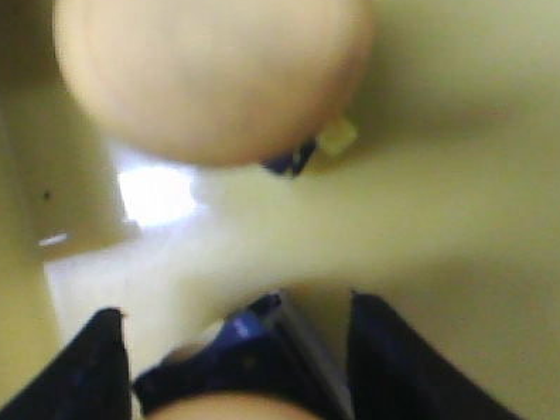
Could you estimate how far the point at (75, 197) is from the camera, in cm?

15.5 centimeters.

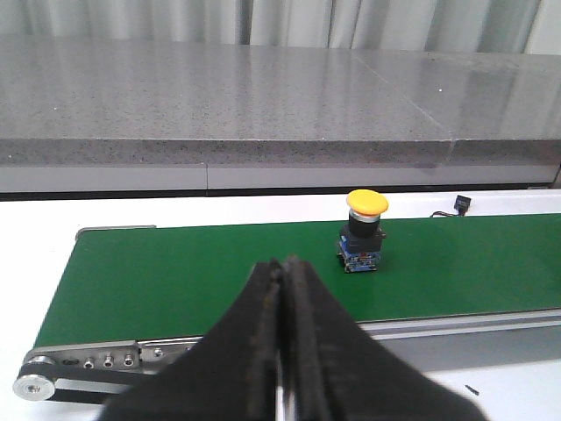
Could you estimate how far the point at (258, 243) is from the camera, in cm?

45.0 centimeters.

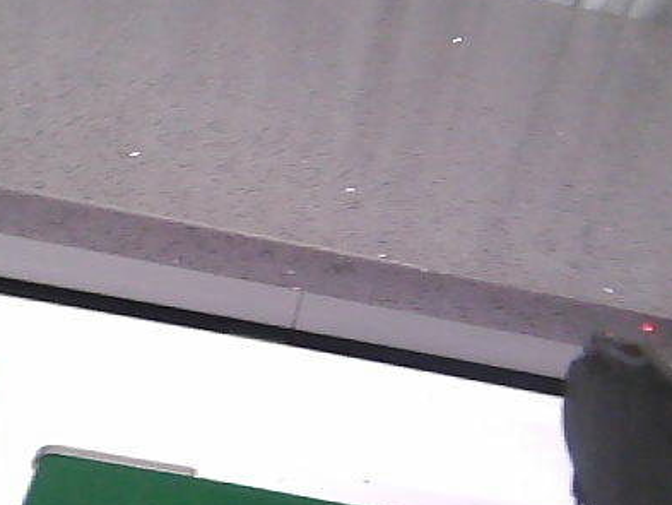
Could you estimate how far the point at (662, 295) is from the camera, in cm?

60.8 centimeters.

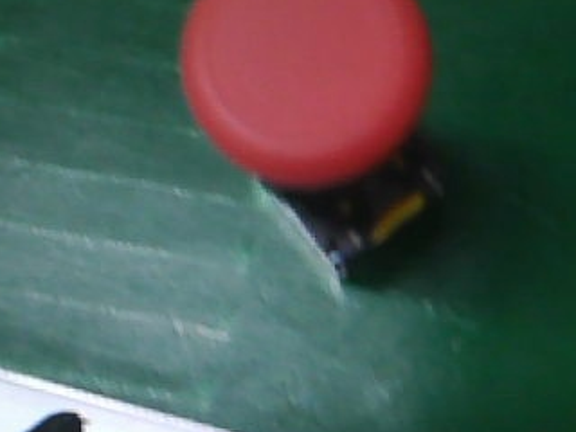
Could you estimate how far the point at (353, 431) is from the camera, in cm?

19.2 centimeters.

